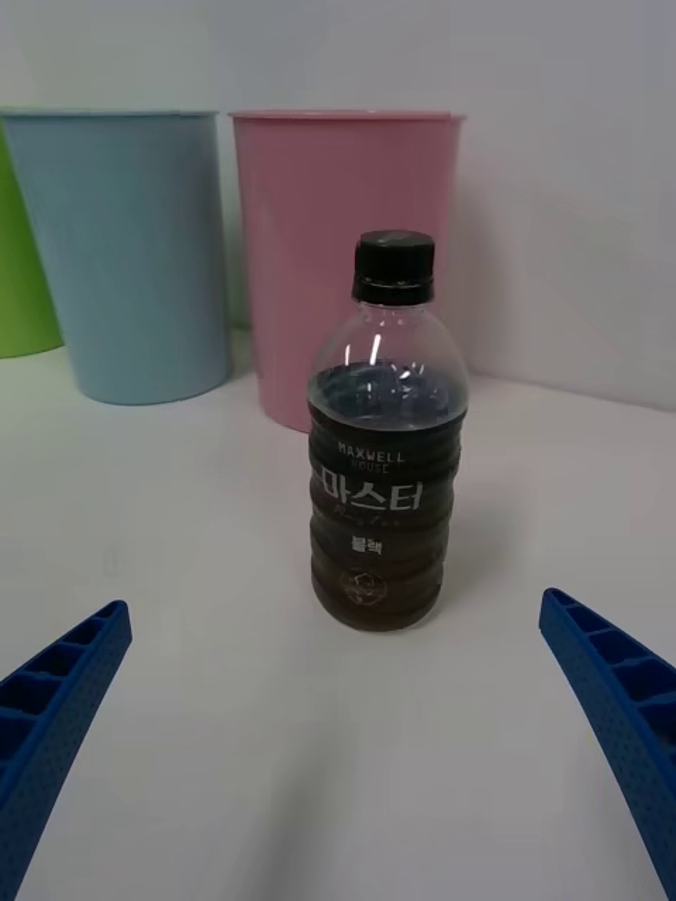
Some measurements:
Operator: Can you tell whether the small PET bottle is broader than 0.14 m? (yes/no)
Robot: No
Operator: Need the closer of the light blue bin and the small PET bottle to the camera.
Robot: small PET bottle
